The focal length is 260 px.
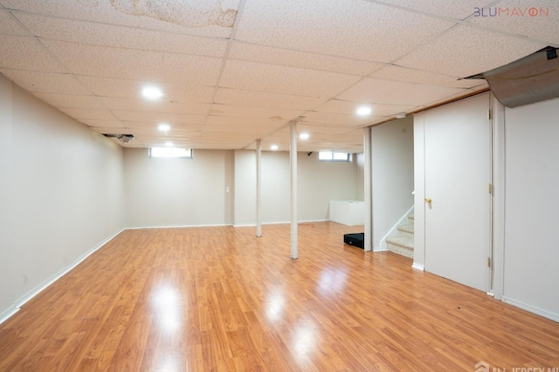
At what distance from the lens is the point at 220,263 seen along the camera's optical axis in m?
4.31

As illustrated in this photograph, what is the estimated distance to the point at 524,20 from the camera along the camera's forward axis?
5.68ft

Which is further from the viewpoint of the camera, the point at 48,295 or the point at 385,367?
the point at 48,295

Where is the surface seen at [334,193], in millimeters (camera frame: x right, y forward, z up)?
(1954, 9281, -261)

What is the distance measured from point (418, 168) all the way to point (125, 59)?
406cm

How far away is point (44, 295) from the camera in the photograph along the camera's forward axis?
2908 millimetres

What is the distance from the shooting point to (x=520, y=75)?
245 cm

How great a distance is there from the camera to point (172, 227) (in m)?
7.67

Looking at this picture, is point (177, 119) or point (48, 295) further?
point (177, 119)

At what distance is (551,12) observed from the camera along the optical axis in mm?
1656

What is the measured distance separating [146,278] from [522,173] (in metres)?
4.70

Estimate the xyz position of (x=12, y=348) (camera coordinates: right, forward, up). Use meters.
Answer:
(-2.13, 1.95, -1.30)

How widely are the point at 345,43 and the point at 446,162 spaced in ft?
8.53

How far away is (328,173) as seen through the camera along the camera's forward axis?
9.26 m

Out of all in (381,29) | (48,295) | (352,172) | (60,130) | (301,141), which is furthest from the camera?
(352,172)

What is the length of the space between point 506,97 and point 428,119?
1173mm

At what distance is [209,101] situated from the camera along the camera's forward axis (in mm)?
3253

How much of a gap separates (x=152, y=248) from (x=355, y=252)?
4.11 m

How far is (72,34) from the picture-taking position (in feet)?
5.63

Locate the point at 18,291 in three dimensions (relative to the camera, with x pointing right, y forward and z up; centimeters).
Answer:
(-280, 262, -114)

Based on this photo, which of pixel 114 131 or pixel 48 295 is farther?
pixel 114 131

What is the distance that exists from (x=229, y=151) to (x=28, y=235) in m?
5.85

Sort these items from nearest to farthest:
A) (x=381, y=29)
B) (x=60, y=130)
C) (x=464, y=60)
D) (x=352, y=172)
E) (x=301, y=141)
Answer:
(x=381, y=29) < (x=464, y=60) < (x=60, y=130) < (x=301, y=141) < (x=352, y=172)
